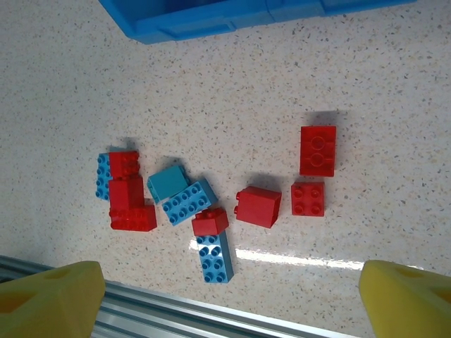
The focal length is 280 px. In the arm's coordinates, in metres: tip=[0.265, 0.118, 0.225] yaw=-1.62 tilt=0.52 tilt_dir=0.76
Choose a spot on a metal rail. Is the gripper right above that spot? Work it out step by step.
Metal rail: at (211, 320)
Spot straight below the gripper: (305, 185)
Offset right in the image ≈ -0.121 m
Offset up in the image ≈ -0.195 m
Image right, in the arm's axes = (cos(yaw), sin(yaw)) = (cos(-1.62), sin(-1.62)) = (-0.049, -0.999)
Image up, in the arm's axes = (-sin(yaw), cos(yaw)) = (0.999, -0.049)
Move = offset right × image right + offset up × image up = -0.121 × (-0.049, -0.999) + (-0.195) × (0.999, -0.049) = (-0.189, 0.130) m
New position = tip + move = (0.265, 0.118) + (-0.189, 0.130) = (0.076, 0.248) m
Length of the move = √((-0.189)² + 0.130²) = 0.229 m
Lined up (within 0.02 m)? 0.229 ≥ 0.02, so no
